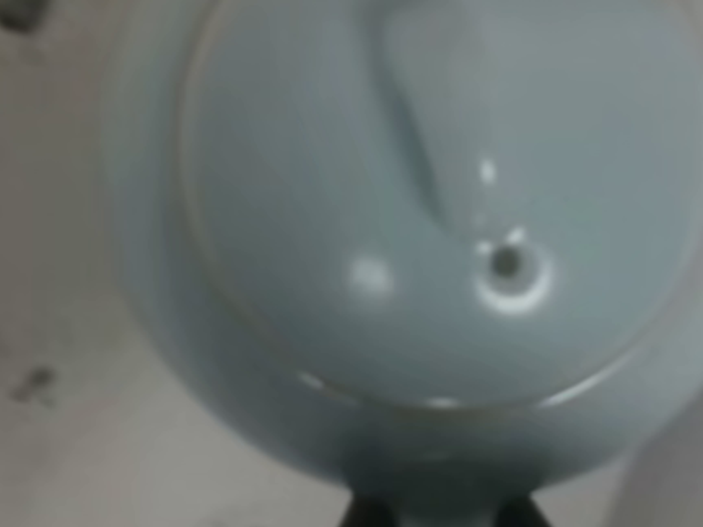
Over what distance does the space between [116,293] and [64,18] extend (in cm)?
6.0

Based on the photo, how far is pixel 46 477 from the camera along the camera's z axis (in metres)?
0.218

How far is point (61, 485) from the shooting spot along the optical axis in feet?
0.729

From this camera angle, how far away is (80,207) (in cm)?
18.8

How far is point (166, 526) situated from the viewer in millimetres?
256

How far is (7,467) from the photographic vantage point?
8.19 inches

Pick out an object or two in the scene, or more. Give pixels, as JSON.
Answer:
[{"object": "blue porcelain teapot", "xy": [443, 184]}]

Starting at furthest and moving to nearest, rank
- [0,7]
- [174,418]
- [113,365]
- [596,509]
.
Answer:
1. [596,509]
2. [174,418]
3. [113,365]
4. [0,7]

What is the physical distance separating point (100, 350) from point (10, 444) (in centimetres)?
2.6

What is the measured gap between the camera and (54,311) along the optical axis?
0.196m

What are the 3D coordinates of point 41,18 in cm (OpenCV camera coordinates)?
(-5.1, -4.0, 16.4)

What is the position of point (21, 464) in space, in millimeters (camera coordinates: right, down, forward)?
(-69, 42, 211)

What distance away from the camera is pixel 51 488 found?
0.221 metres

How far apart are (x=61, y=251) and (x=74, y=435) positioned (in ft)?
0.159

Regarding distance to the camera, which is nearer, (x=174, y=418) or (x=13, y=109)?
(x=13, y=109)

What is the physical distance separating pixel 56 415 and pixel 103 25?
85 mm

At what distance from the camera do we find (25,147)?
0.174 metres
